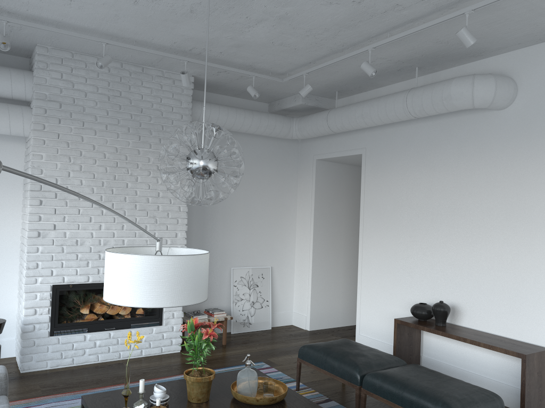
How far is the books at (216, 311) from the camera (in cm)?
597.0
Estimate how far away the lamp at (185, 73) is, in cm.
473.6
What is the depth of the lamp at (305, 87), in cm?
502.1
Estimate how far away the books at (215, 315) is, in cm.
596.3
